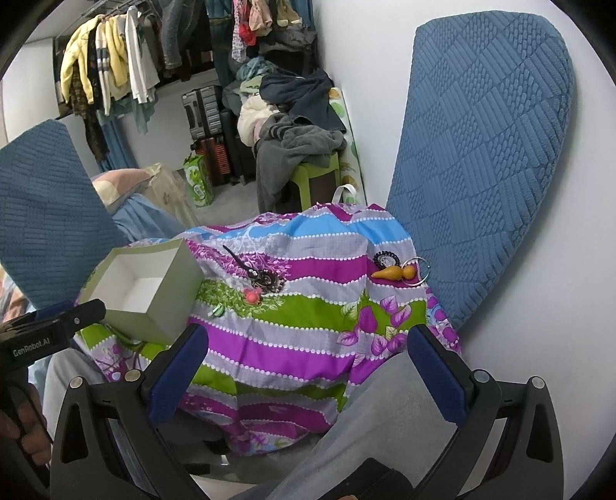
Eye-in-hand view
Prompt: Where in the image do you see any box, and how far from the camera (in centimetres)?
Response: (146, 292), 47.2 centimeters

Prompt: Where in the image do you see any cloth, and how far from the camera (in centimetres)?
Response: (292, 346), 35.7 centimeters

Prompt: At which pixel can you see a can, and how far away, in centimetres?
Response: Not visible.

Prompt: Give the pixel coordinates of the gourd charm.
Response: (392, 273)

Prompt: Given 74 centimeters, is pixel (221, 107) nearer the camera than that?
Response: No.

